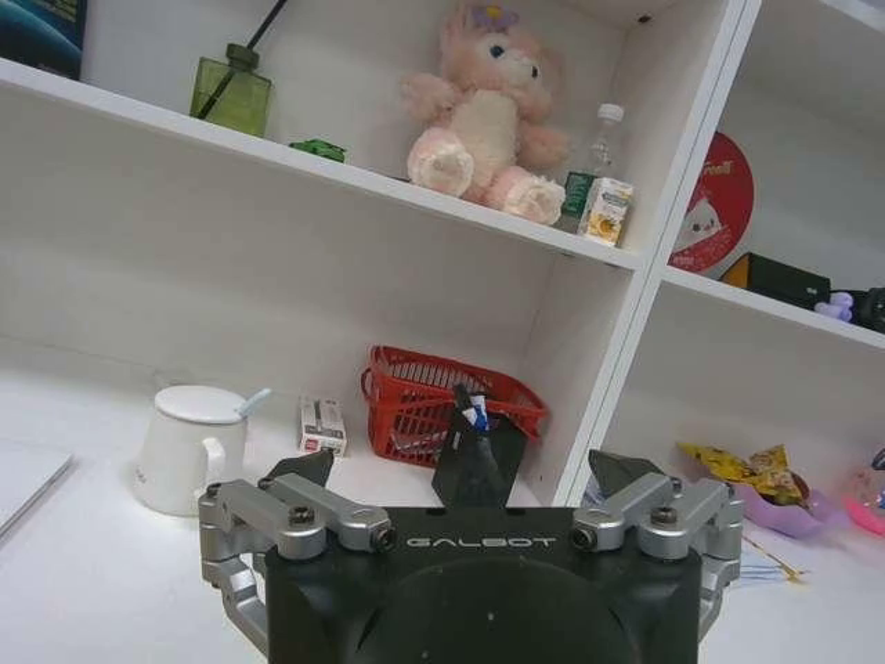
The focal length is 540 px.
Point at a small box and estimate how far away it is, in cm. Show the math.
Location: (321, 422)
Endpoints: (301, 425), (345, 427)
Size in pixels = √((345 − 301)² + (427 − 425)²) = 44 px
Real size ≈ 5.9 cm
Depth = focal length × real size ÷ size in pixels = 540 × 5.9 ÷ 44 = 72.4 cm
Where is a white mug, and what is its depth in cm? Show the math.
Location: (195, 446)
Endpoints: (178, 516), (213, 388)
Size in pixels = √((213 − 178)² + (516 − 388)²) = 133 px
Real size ≈ 11.9 cm
Depth = focal length × real size ÷ size in pixels = 540 × 11.9 ÷ 133 = 48.3 cm
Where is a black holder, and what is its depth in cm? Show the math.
Location: (477, 448)
Endpoints: (442, 451), (516, 473)
Size in pixels = √((516 − 442)² + (473 − 451)²) = 77 px
Real size ≈ 9.3 cm
Depth = focal length × real size ÷ size in pixels = 540 × 9.3 ÷ 77 = 65.2 cm
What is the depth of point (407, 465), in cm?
72.5
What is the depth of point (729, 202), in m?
0.818
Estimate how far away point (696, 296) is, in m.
0.910
